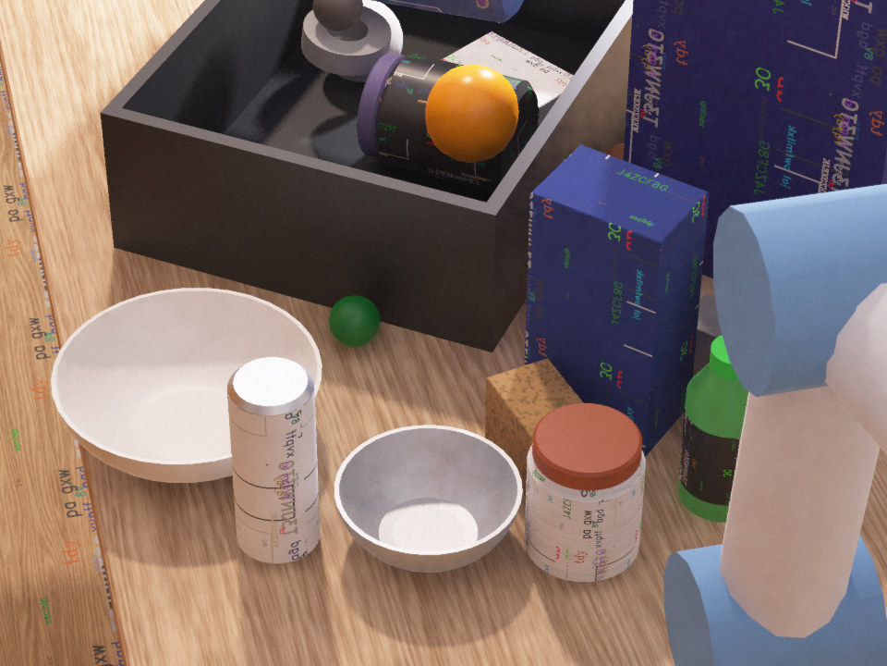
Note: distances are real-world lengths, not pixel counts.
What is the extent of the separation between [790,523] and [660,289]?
0.362 m

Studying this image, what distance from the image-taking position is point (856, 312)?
3.698ft

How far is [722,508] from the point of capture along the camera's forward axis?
1.619 metres

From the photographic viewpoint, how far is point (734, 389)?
156.8 cm

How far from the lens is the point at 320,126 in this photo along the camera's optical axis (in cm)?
195.9

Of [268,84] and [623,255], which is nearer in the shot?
[623,255]

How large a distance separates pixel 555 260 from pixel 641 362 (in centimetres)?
8.6

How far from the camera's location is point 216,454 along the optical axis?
166.8cm

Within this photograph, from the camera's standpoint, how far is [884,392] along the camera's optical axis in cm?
111.3

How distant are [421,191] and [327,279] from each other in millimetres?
118

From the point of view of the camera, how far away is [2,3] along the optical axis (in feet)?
6.884

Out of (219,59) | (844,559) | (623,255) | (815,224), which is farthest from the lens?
(219,59)

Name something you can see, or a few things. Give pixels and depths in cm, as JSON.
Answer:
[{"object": "ball", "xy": [354, 321], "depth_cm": 173.5}, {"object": "bowl", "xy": [428, 497], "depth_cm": 163.6}]

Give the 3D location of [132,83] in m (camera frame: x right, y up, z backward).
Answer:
(-0.222, 0.178, -1.796)

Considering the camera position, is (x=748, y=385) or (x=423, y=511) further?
(x=423, y=511)

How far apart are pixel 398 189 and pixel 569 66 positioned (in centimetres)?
36.9

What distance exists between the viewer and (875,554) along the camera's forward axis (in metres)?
1.604

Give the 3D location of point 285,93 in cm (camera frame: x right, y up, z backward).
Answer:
(-12.6, 18.9, -199.3)
